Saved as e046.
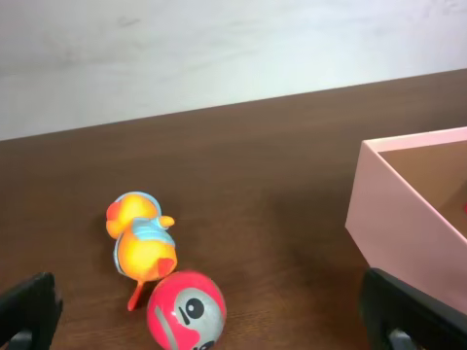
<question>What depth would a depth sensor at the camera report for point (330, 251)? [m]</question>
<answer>Around 0.309 m</answer>
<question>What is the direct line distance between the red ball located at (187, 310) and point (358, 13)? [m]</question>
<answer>Around 0.604 m</answer>
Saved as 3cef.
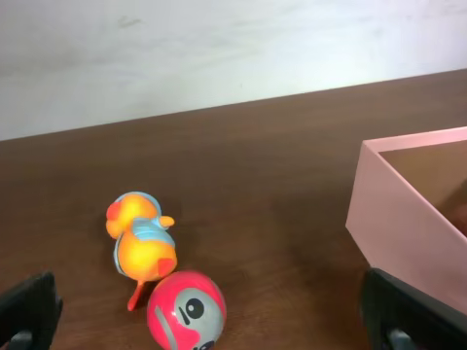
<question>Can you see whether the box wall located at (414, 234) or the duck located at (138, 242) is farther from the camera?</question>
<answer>The duck</answer>
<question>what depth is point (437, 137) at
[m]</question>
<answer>Around 0.281 m</answer>
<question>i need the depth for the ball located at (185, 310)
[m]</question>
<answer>Around 0.211 m</answer>
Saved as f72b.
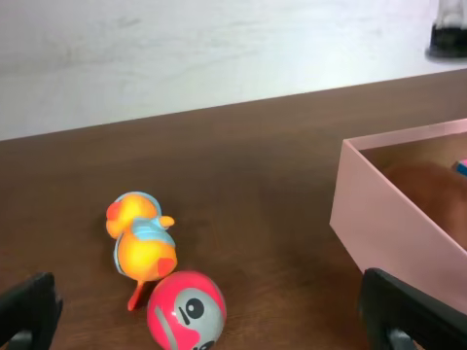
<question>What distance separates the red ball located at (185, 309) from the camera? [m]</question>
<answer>Around 0.211 m</answer>
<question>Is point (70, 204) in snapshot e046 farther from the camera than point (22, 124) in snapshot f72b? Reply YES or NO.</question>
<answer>NO</answer>
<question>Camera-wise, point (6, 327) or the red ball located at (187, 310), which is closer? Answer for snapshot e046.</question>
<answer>Point (6, 327)</answer>
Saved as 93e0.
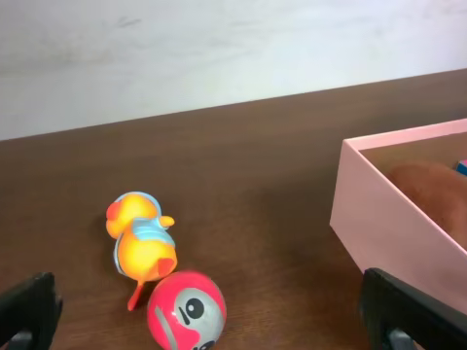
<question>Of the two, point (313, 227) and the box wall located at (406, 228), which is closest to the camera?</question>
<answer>The box wall located at (406, 228)</answer>
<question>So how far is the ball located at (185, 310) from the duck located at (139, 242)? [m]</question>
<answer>Around 0.082 m</answer>
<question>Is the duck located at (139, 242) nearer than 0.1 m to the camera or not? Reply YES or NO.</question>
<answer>NO</answer>
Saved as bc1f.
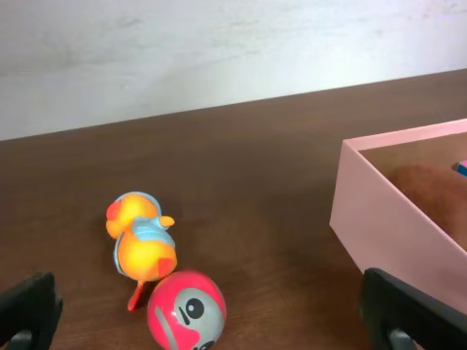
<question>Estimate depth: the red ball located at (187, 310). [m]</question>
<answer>Around 0.207 m</answer>
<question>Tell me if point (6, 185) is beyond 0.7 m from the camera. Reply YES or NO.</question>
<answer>NO</answer>
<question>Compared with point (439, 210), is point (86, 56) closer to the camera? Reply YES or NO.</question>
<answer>NO</answer>
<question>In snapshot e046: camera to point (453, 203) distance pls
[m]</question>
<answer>Around 0.327 m</answer>
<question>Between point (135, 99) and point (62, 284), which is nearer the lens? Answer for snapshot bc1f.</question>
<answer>Point (62, 284)</answer>
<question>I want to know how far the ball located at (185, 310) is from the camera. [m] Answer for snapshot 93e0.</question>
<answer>Around 0.211 m</answer>
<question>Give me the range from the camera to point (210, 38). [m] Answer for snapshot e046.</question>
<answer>Around 0.562 m</answer>
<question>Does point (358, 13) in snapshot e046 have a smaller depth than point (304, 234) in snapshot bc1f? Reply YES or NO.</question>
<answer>NO</answer>
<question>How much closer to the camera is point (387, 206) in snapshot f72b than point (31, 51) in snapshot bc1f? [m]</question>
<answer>0.256 m</answer>
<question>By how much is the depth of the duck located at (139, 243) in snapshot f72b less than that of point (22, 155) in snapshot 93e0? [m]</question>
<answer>0.244 m</answer>
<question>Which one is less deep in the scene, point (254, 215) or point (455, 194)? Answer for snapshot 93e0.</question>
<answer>Point (455, 194)</answer>
